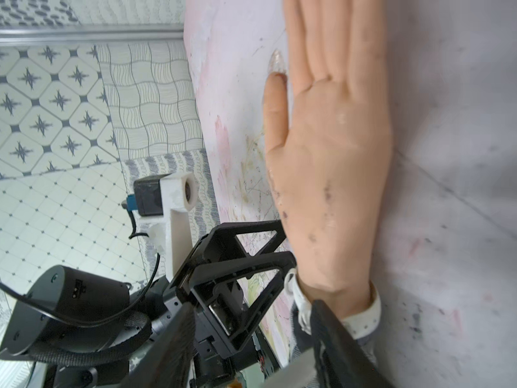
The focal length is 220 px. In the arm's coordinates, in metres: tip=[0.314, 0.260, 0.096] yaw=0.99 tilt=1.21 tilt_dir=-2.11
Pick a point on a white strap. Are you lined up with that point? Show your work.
White strap: at (361, 324)
Spot straight below the gripper: (349, 277)
Gap right in the picture ≈ 0.010 m
Gap up in the picture ≈ -0.024 m
Picture right, in the arm's axes = (cos(yaw), sin(yaw)) = (cos(0.99), sin(0.99)) = (0.549, 0.836)
Picture up, in the arm's axes = (-sin(yaw), cos(yaw)) = (-0.836, 0.549)
Move = gap right × picture right + gap up × picture up = 0.010 × (0.549, 0.836) + (-0.024) × (-0.836, 0.549) = (0.026, -0.005) m
Target = tip + move = (0.314, 0.260) + (0.026, -0.005) = (0.340, 0.255) m
Distance to move = √(0.026² + (-0.005)²) = 0.026 m
Lined up (within 0.02 m)? 0.026 ≥ 0.02, so no
